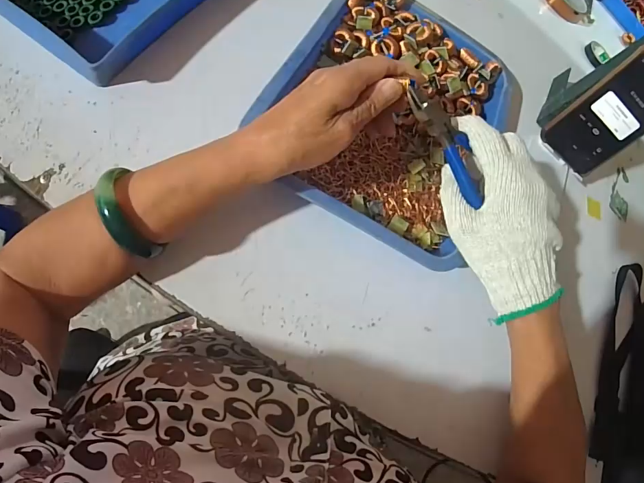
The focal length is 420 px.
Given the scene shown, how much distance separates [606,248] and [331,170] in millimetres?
384

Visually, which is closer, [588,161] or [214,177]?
[214,177]

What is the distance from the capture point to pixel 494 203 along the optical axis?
0.283 m

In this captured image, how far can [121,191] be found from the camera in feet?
0.844

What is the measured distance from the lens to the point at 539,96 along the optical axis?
0.578 meters

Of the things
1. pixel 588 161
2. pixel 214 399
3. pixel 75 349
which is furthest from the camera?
pixel 75 349

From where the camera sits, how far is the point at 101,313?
957 mm

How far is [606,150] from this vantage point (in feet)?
1.242

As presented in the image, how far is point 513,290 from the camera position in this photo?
28.4cm

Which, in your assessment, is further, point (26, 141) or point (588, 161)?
point (588, 161)

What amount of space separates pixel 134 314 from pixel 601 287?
986 millimetres

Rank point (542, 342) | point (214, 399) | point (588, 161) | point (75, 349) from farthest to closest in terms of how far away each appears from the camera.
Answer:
point (75, 349), point (588, 161), point (542, 342), point (214, 399)

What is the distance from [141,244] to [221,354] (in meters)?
0.170

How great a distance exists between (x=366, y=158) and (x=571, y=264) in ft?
0.927

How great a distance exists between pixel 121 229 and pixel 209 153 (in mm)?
77

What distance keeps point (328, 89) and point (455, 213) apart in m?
0.129

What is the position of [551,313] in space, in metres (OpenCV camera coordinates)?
(0.175, 0.055, 0.286)

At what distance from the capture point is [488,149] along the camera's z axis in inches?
11.36

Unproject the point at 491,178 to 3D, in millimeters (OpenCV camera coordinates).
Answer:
(122, -46, 284)

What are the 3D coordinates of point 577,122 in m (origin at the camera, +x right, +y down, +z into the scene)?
(0.267, -0.126, 0.372)

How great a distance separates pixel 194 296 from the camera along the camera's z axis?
310 millimetres

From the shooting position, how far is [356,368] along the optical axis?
33.5 cm
